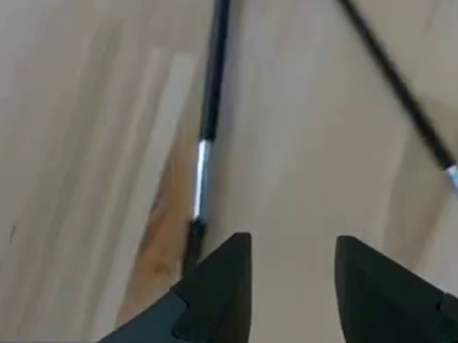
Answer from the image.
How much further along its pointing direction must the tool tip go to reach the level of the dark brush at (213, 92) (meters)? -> 0.080 meters
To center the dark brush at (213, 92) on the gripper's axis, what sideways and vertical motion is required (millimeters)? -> Left: 29 millimeters; up: 28 millimeters
